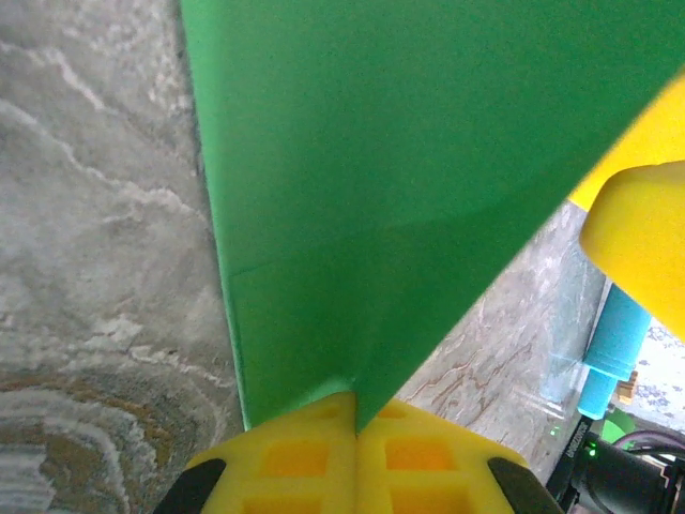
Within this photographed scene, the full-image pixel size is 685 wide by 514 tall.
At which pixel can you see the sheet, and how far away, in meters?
(407, 161), 0.079 meters

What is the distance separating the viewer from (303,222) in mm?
75

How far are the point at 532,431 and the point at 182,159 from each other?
0.278 m

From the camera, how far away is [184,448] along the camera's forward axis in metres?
0.074

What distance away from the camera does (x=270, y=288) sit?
0.076 metres

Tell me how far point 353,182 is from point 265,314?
0.095ft

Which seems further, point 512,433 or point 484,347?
point 512,433

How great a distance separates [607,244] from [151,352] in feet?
0.247

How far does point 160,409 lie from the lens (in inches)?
2.71

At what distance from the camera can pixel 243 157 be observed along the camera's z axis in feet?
0.215

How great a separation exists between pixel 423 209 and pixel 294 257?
0.027 m

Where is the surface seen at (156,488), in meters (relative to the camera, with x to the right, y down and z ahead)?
(-0.033, 0.040, 0.072)

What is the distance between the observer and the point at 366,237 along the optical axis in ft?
0.273

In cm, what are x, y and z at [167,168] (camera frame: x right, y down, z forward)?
(-2.6, -1.3, 6.1)

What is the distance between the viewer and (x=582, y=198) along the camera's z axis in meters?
0.115

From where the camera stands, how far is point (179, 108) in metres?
0.060

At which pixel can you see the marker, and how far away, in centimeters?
(615, 342), 31.6 centimeters

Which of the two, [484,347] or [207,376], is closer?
[207,376]
